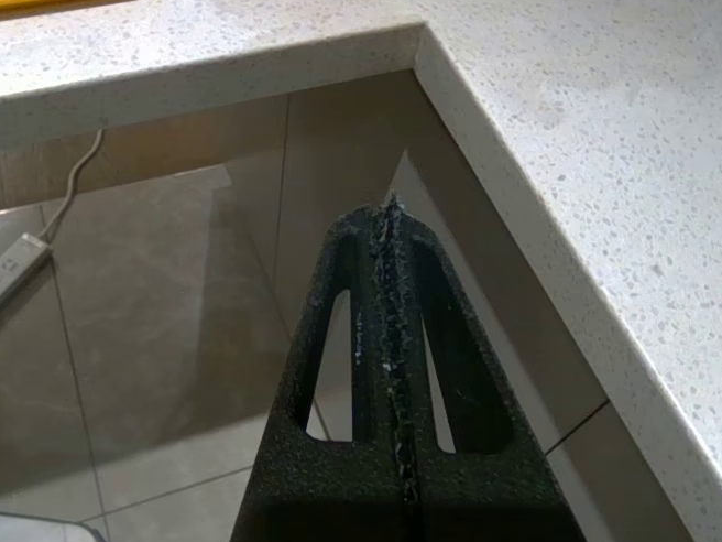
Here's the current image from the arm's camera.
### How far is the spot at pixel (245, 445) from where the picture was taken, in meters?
about 1.127 meters

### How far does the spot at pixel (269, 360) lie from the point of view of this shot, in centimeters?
about 120.8 centimeters

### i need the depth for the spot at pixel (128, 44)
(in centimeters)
about 36.7 centimeters

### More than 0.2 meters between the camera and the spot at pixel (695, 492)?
yes

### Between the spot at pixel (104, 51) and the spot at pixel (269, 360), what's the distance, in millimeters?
about 889 millimeters

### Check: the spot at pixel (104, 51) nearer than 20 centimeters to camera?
no

